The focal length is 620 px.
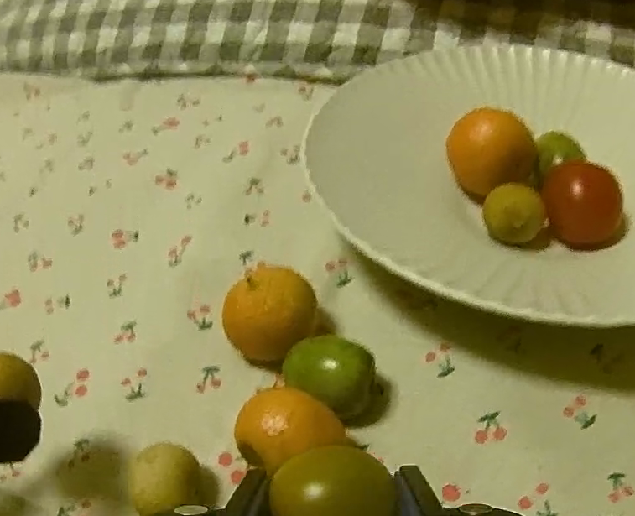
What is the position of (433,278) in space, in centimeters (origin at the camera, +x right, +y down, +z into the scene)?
(3.8, 0.7, 20.5)

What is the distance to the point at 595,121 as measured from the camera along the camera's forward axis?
304 mm

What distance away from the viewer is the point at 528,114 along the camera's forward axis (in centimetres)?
31.8

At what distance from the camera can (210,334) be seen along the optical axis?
0.806 feet

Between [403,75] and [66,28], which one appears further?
[66,28]

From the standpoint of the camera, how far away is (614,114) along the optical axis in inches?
11.80

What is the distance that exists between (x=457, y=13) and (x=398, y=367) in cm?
24.8

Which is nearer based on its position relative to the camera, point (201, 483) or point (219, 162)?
point (201, 483)

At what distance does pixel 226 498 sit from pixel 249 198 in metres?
0.155

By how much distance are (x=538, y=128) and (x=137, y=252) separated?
21.4cm

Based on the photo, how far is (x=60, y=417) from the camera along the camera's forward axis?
22.4 centimetres

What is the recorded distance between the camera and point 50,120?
16.22 inches

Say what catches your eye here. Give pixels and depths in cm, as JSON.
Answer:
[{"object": "small pale fruit", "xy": [164, 479], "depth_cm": 17.9}, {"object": "white plate", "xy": [385, 156], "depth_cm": 28.9}, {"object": "green-brown tomato", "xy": [332, 497], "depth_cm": 11.8}, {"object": "green fruit", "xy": [330, 374], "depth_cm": 20.3}]

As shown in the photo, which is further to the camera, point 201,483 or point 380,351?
point 380,351

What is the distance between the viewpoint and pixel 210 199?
30.5 centimetres

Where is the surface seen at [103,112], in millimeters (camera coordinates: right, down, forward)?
(-146, -102, 407)

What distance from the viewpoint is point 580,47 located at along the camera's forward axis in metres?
0.339

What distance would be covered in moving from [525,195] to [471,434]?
106mm
